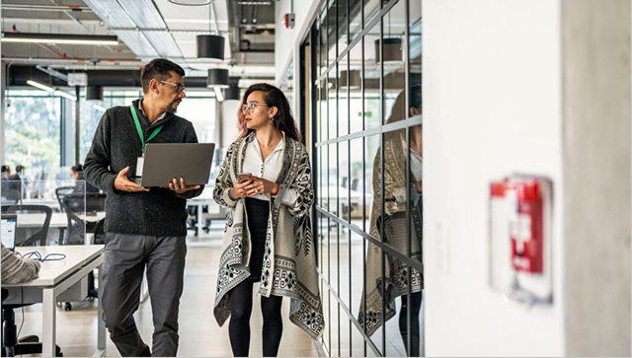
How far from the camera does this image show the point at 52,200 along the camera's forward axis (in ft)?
11.4

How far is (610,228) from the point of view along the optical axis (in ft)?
2.35

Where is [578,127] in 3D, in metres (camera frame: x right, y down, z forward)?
(0.36, -0.07, 0.69)

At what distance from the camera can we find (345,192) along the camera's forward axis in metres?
2.73

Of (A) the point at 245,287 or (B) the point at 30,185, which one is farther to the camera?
(B) the point at 30,185

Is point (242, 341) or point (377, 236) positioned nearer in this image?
point (377, 236)

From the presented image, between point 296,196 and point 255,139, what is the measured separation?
0.39 m

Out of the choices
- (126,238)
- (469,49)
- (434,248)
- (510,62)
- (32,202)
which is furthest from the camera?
(32,202)

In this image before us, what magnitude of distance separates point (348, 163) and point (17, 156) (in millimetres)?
12550

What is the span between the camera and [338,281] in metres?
2.87

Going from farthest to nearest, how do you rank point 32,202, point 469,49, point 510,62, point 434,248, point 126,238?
point 32,202, point 126,238, point 434,248, point 469,49, point 510,62

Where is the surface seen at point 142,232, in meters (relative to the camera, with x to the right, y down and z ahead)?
(-0.84, 0.26, 2.41)

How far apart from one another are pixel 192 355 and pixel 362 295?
169 centimetres

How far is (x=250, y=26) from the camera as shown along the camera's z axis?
9.03 metres

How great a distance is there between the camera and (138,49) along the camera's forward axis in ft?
26.7

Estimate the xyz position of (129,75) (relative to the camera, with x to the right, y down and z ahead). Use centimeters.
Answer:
(-415, -231, 1112)

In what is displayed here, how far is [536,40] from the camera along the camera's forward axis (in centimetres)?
73

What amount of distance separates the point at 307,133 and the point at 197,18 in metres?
3.77

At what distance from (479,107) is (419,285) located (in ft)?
2.40

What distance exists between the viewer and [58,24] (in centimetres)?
902

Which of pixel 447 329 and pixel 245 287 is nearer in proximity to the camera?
pixel 447 329

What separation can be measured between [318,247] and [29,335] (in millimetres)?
2136

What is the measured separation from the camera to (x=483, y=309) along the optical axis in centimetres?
89
